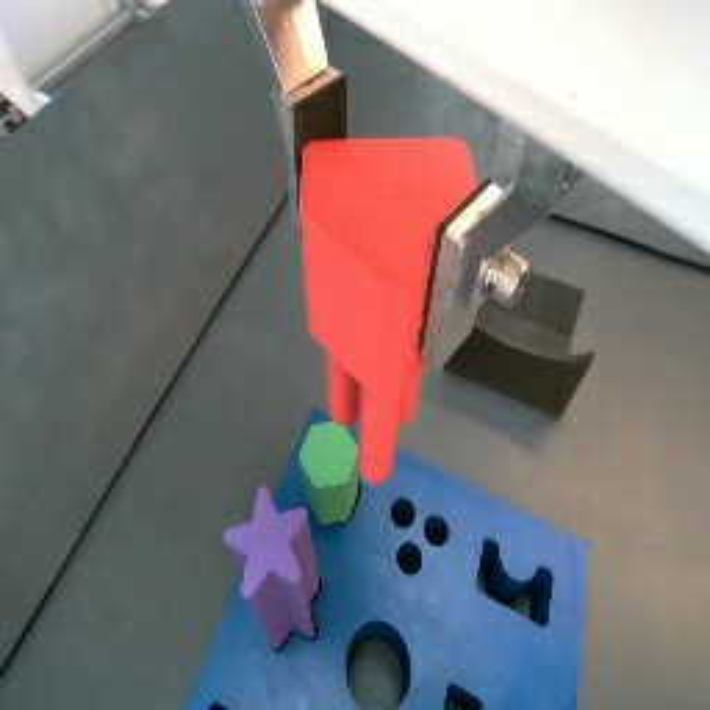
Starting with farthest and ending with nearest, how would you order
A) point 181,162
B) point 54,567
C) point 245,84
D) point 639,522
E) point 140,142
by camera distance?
point 245,84, point 181,162, point 140,142, point 639,522, point 54,567

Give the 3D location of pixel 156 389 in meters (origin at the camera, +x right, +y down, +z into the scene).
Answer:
(-0.189, 0.024, 0.430)

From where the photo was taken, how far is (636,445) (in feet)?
1.34

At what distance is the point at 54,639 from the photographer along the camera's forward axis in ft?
1.11

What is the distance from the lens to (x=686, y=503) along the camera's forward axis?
15.07 inches

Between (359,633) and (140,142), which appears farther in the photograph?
(140,142)

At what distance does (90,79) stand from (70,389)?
8.97 inches

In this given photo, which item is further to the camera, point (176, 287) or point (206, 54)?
point (206, 54)

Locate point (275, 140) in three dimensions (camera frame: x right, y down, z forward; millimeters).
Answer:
(-93, -214, 567)

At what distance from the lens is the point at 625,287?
50.2 cm

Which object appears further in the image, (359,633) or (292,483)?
(292,483)

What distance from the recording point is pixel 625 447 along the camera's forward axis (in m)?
0.41

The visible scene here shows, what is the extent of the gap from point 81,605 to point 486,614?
0.32 metres

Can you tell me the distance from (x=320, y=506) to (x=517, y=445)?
0.686 ft

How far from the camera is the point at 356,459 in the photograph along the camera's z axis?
300mm

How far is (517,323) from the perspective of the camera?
0.47 m

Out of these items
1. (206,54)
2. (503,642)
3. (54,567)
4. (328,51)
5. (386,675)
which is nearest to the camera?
(503,642)

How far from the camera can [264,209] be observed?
1.788 feet

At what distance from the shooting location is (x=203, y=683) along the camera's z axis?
280mm

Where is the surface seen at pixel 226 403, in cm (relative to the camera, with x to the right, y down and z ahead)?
(-12.1, 3.4, 43.6)

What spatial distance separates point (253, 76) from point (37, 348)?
0.35 meters

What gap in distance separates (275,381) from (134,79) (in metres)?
0.28

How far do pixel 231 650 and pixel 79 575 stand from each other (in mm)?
164
